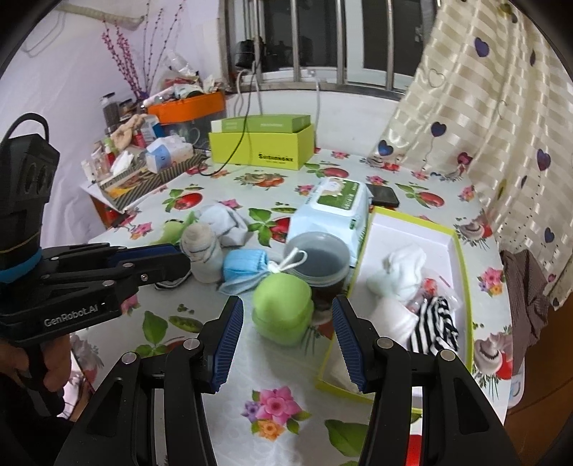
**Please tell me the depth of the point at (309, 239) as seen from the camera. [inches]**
9.5

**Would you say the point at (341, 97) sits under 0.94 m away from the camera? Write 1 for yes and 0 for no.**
1

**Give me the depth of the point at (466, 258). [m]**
0.282

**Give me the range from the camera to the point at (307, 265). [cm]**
21.9

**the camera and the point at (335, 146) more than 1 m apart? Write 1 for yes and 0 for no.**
0

